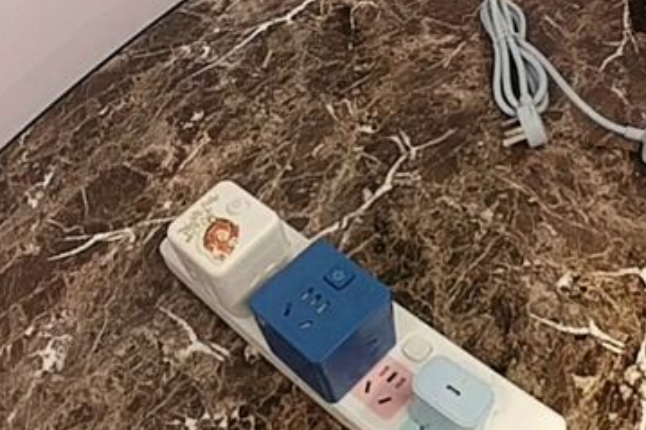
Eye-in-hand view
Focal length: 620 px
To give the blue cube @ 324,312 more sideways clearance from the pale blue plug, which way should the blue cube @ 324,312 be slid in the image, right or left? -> left
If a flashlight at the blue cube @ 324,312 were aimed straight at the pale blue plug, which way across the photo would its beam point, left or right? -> right
